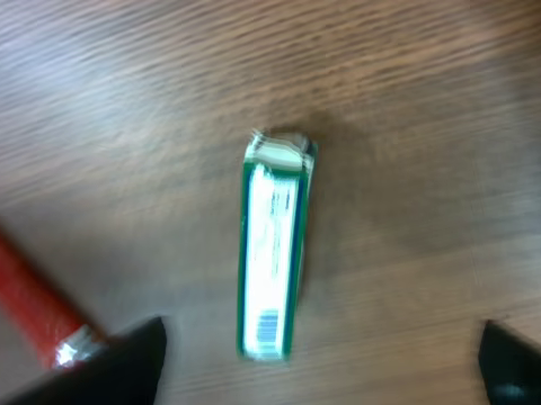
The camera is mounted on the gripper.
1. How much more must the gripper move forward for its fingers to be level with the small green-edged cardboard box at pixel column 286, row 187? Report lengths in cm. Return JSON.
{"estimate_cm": 5}
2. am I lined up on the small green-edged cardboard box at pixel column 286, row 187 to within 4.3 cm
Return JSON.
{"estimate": true}
